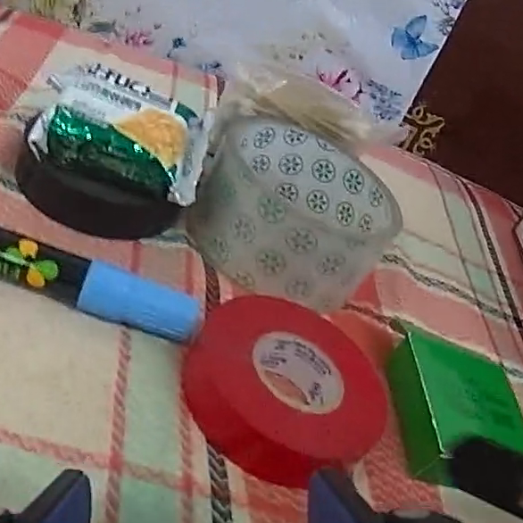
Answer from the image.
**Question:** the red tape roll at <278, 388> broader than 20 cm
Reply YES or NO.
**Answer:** NO

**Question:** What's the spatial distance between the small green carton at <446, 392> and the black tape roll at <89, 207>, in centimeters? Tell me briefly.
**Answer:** Around 16.0 cm, point to point.

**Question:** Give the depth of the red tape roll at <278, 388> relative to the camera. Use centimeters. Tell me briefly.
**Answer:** Somewhere near 22.1 cm.

